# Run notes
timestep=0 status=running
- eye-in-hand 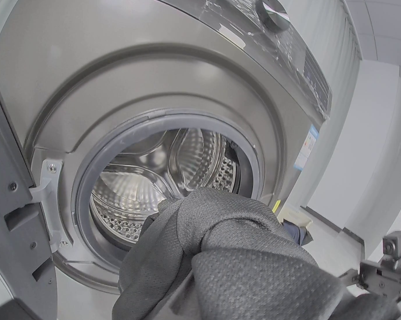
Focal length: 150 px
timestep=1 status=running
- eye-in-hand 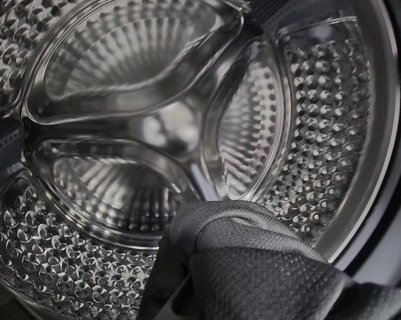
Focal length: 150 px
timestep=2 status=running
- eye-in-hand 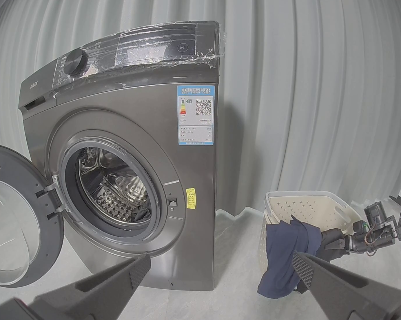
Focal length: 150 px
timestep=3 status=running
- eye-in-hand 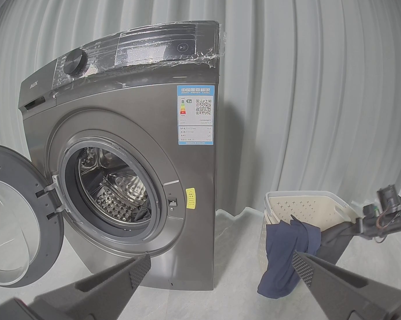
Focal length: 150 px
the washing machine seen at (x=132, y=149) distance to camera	0.313 meters
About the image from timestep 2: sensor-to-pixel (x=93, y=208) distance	0.450 meters
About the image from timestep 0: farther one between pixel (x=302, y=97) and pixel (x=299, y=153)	pixel (x=299, y=153)
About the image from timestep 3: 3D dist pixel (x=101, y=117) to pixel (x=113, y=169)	0.442 meters
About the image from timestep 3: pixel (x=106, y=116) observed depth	0.290 meters
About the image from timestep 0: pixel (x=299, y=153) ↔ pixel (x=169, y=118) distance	0.295 meters
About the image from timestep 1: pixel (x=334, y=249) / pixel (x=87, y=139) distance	0.460 meters
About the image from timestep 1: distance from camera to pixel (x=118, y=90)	0.188 meters
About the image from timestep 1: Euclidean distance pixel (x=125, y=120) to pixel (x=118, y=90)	0.044 meters
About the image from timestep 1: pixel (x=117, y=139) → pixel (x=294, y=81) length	0.343 meters
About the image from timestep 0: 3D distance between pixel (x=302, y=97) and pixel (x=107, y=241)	0.445 meters
